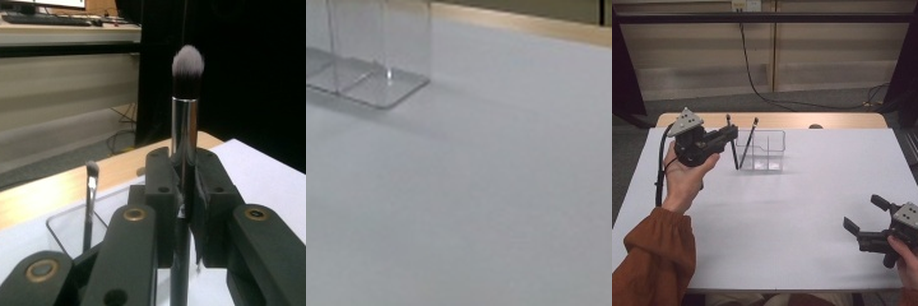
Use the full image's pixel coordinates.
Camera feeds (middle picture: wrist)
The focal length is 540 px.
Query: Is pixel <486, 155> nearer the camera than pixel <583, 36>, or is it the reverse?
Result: pixel <486, 155>
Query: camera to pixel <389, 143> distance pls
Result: approximately 0.320m
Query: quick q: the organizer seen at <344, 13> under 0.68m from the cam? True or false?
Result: true
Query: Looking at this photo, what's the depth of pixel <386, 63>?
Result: approximately 0.337m
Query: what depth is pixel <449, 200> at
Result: approximately 0.277m
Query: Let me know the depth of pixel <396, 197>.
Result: approximately 0.276m
